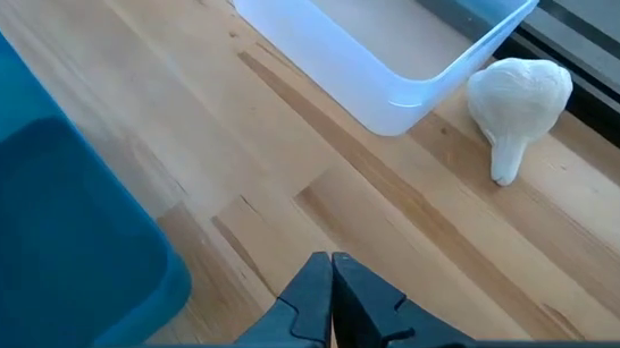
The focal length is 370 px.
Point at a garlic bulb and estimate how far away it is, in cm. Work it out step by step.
Position in the image: (516, 96)
Endpoints: (468, 80), (545, 135)
Size in pixels = sqrt((545 - 468)**2 + (135 - 80)**2) = 95 px
Actual size ~ 5.5 cm
Distance = focal length * actual size / size in pixels = 370 * 5.5 / 95 = 21.4 cm
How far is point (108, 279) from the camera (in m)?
0.208
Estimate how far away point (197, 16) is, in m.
0.280
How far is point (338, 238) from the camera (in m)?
0.218
